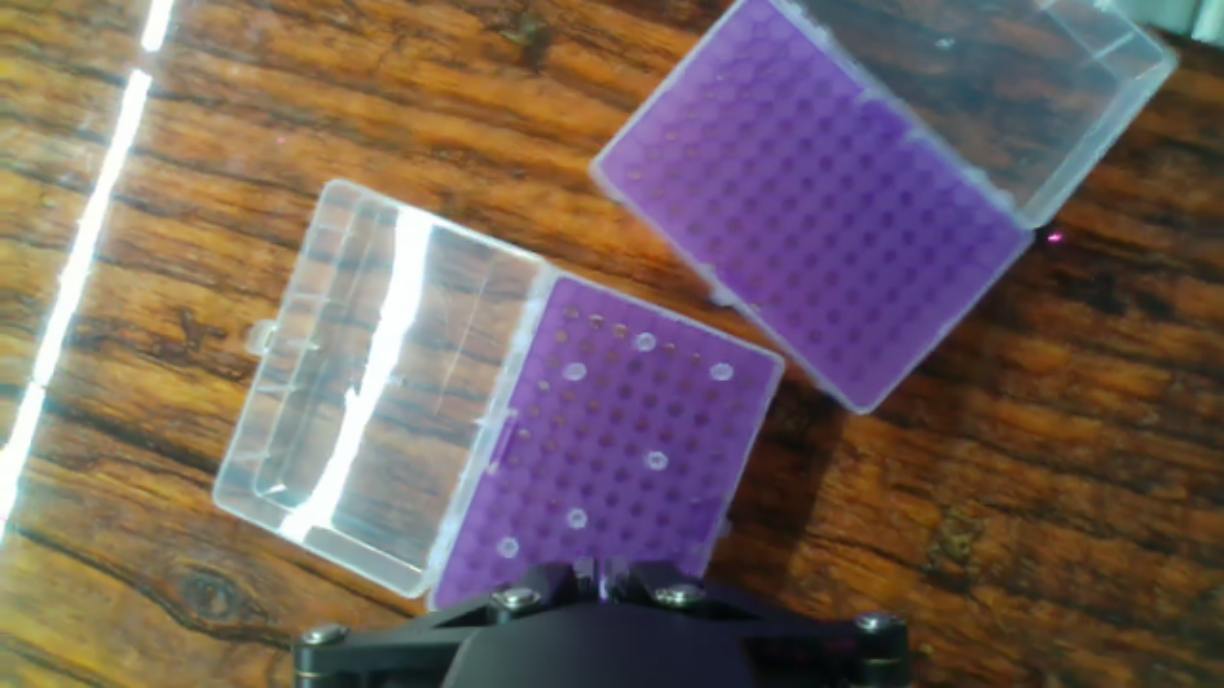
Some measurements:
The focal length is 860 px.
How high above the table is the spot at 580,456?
4.4 centimeters

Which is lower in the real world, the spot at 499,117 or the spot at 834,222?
the spot at 499,117

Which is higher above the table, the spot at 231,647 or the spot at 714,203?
the spot at 714,203

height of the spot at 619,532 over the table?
4.4 centimeters

